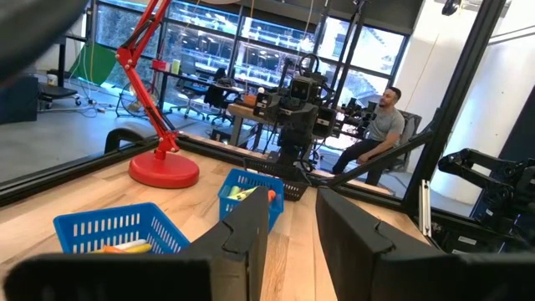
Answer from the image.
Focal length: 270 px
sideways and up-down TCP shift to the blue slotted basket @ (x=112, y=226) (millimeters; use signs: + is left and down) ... [207, 145]
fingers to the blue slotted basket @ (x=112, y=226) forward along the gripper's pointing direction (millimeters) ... 187
